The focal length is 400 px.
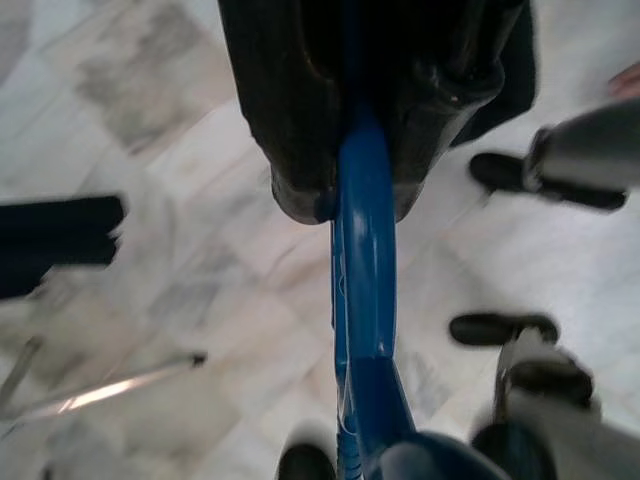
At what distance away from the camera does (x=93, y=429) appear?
94.7 cm

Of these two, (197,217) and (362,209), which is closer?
(362,209)

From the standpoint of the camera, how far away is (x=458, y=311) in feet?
2.42

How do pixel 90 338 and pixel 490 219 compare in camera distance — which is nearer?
pixel 490 219

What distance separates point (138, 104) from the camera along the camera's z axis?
2.814 feet

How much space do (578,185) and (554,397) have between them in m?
0.20

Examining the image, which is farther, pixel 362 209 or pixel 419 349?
pixel 419 349

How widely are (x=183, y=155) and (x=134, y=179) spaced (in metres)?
0.13

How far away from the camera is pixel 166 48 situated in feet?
2.74

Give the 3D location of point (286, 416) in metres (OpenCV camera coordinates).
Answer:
(-0.072, 0.359, 0.849)

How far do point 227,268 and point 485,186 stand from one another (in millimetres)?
528

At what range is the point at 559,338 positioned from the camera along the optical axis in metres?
0.71

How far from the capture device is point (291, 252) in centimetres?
80.4

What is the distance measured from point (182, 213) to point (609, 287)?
823 millimetres

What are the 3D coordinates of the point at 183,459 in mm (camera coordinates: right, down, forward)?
(-315, 486, 912)

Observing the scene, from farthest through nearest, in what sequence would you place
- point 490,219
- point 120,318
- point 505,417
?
1. point 120,318
2. point 490,219
3. point 505,417

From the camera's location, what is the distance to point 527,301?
2.334 feet

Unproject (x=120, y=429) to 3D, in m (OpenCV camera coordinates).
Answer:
(-0.471, 0.428, 0.934)

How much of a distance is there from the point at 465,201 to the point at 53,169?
90.6 centimetres

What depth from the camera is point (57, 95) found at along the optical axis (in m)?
0.90

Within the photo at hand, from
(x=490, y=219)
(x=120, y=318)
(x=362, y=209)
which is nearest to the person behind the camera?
(x=362, y=209)

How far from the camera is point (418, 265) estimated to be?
745mm

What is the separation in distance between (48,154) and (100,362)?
498 millimetres
